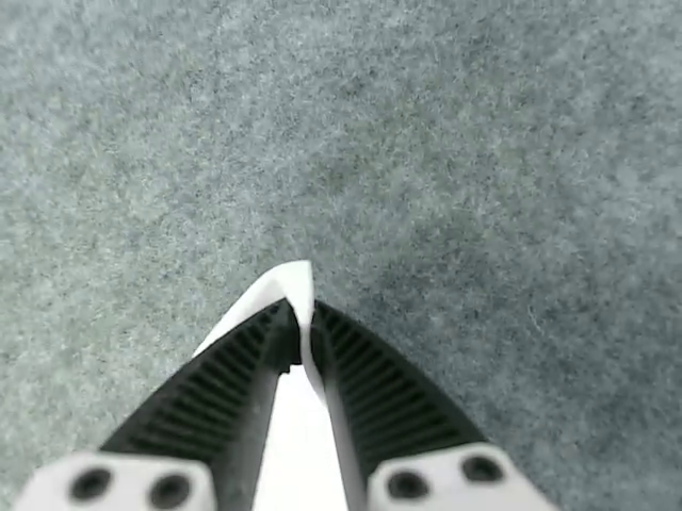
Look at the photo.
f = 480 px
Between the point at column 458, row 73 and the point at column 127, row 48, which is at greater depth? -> point at column 127, row 48
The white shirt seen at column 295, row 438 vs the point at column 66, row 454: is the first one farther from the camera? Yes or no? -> No
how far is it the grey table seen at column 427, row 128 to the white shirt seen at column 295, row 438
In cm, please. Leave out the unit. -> 10.4
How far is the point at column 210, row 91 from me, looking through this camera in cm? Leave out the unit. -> 17.2
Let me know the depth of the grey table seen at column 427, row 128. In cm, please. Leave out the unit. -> 15.6
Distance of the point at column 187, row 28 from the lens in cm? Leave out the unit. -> 17.5
